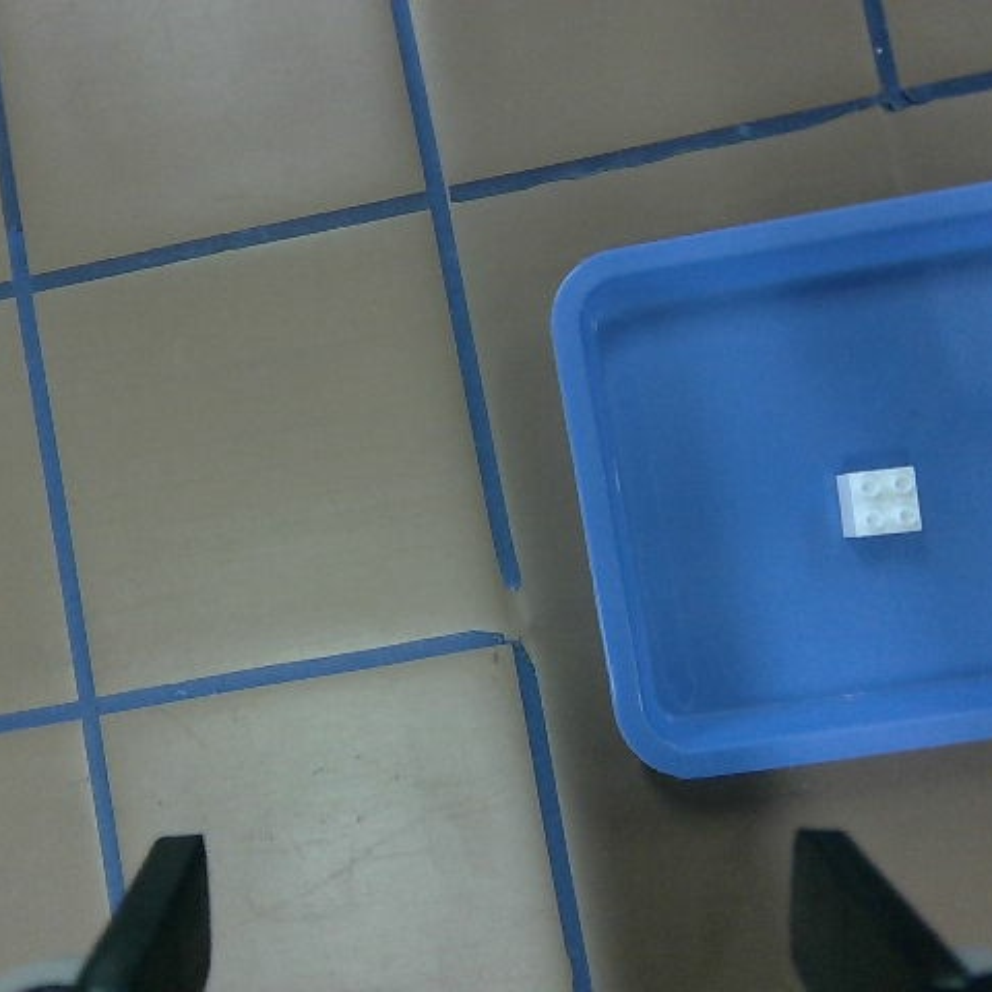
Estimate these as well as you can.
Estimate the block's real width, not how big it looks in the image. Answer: 39 mm.
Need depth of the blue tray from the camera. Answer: 506 mm.
